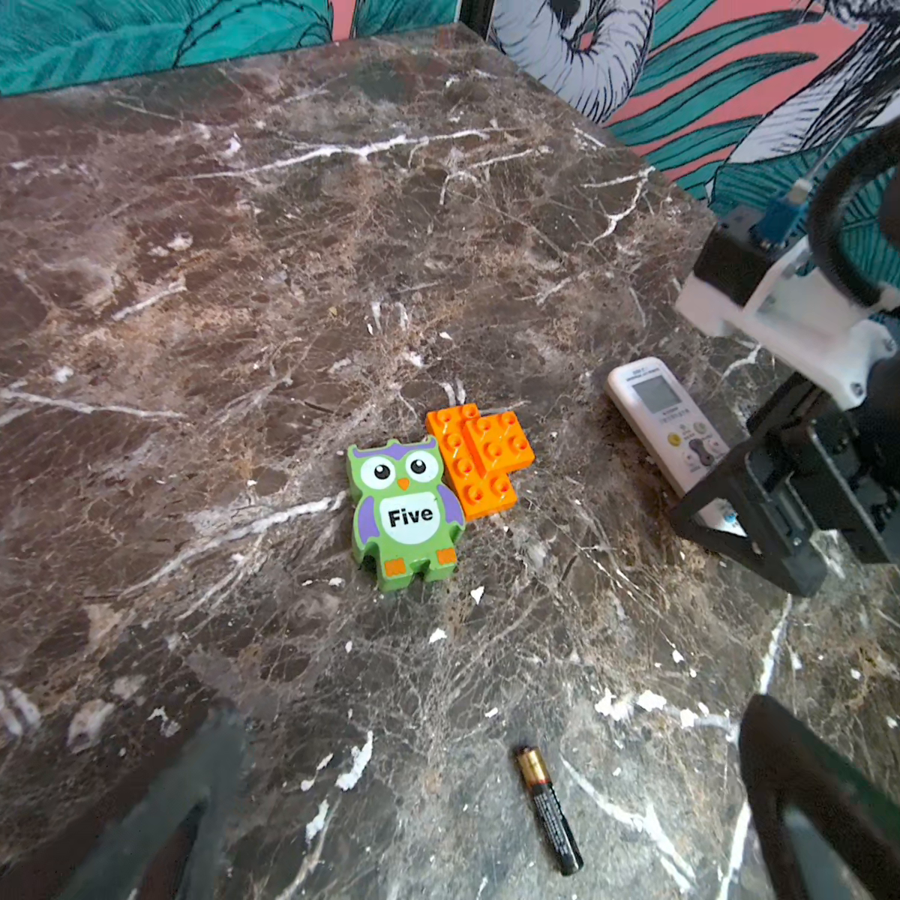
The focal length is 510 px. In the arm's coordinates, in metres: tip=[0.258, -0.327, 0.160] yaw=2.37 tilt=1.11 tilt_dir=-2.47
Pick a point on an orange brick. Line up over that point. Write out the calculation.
Orange brick: pixel (480, 459)
Going straight down, the gripper lands at: (394, 783)
Error right in the image ≈ 0.030 m
Error up in the image ≈ 0.140 m
Image right, in the arm's axes = (cos(yaw), sin(yaw)) = (cos(2.37), sin(2.37)) = (-0.717, 0.697)
Image up, in the arm's axes = (-sin(yaw), cos(yaw)) = (-0.697, -0.717)
Move = error right * image right + error up * image up = 0.030 * (-0.717, 0.697) + 0.140 * (-0.697, -0.717) = (-0.119, -0.079) m
New position = tip + move = (0.258, -0.327) + (-0.119, -0.079) = (0.139, -0.406) m
Length of the move = sqrt((-0.119)^2 + (-0.079)^2) = 0.143 m
Lined up to begin with (within 0.02 m)? 0.143 >= 0.02, so no
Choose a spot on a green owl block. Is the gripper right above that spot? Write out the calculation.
Green owl block: pixel (405, 515)
Going straight down, the gripper lands at: (394, 783)
Error right in the image ≈ -0.008 m, after correcting for the viewing angle (in raw pixels, the point is right of the landing spot)
Error up in the image ≈ 0.103 m
Image right, in the arm's axes = (cos(yaw), sin(yaw)) = (cos(2.37), sin(2.37)) = (-0.717, 0.697)
Image up, in the arm's axes = (-sin(yaw), cos(yaw)) = (-0.697, -0.717)
Move = error right * image right + error up * image up = -0.008 * (-0.717, 0.697) + 0.103 * (-0.697, -0.717) = (-0.066, -0.079) m
New position = tip + move = (0.258, -0.327) + (-0.066, -0.079) = (0.192, -0.406) m
Length of the move = sqrt((-0.066)^2 + (-0.079)^2) = 0.103 m
Lined up (within 0.02 m)? 0.103 >= 0.02, so no
